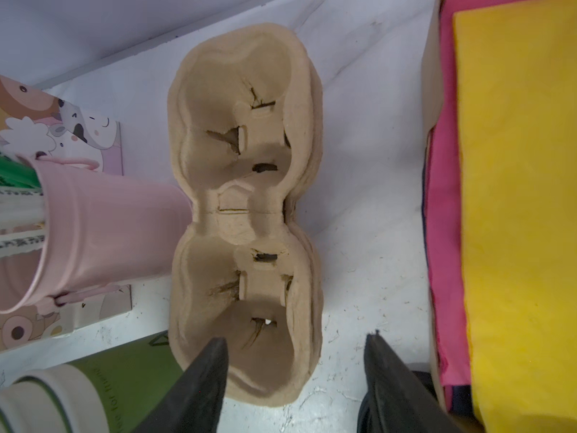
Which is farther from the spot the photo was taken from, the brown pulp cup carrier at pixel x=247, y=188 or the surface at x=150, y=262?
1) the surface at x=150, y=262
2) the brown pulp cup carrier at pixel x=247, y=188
1)
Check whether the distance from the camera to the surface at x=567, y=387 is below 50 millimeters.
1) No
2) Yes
1)
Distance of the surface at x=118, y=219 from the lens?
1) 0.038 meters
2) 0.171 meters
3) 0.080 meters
2)
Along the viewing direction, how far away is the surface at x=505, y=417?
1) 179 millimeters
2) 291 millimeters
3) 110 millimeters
3)
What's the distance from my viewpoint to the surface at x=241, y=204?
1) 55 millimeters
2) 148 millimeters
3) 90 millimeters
2)
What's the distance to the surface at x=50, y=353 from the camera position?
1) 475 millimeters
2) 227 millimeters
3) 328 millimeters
3)
